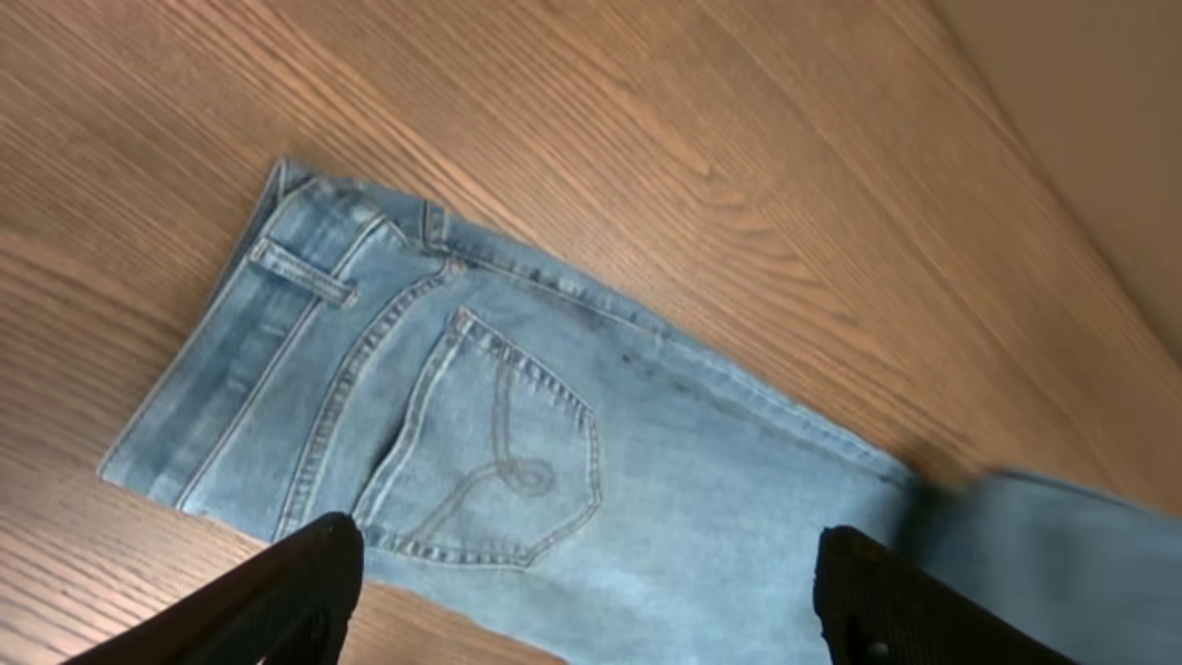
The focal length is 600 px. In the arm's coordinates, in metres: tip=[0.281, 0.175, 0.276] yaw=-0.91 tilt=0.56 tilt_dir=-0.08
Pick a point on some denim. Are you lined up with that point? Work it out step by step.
Denim: pixel (420, 385)
Where the gripper would land: (408, 371)
Error right in the image ≈ 0.006 m
Error up in the image ≈ -0.009 m
Image right, in the arm's axes = (cos(yaw), sin(yaw)) = (cos(-0.91), sin(-0.91)) = (0.614, -0.790)
Image up, in the arm's axes = (-sin(yaw), cos(yaw)) = (0.790, 0.614)
Move = error right × image right + error up × image up = 0.006 × (0.614, -0.790) + (-0.009) × (0.790, 0.614) = (-0.003, -0.010) m
Goal = tip + move = (0.281, 0.175) + (-0.003, -0.010) = (0.278, 0.165) m
Length of the move = √((-0.003)² + (-0.010)²) = 0.010 m
Lined up (within 0.02 m)? 0.010 < 0.02, so yes
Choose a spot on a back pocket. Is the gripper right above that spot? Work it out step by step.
Back pocket: pixel (482, 490)
Where the gripper would land: (408, 371)
Error right in the image ≈ 0.044 m
Error up in the image ≈ -0.074 m
Image right, in the arm's axes = (cos(yaw), sin(yaw)) = (cos(-0.91), sin(-0.91)) = (0.614, -0.790)
Image up, in the arm's axes = (-sin(yaw), cos(yaw)) = (0.790, 0.614)
Move = error right × image right + error up × image up = 0.044 × (0.614, -0.790) + (-0.074) × (0.790, 0.614) = (-0.031, -0.080) m
Goal = tip + move = (0.281, 0.175) + (-0.031, -0.080) = (0.250, 0.095) m
Length of the move = √((-0.031)² + (-0.080)²) = 0.086 m
Lined up (within 0.02 m)? 0.086 ≥ 0.02, so no
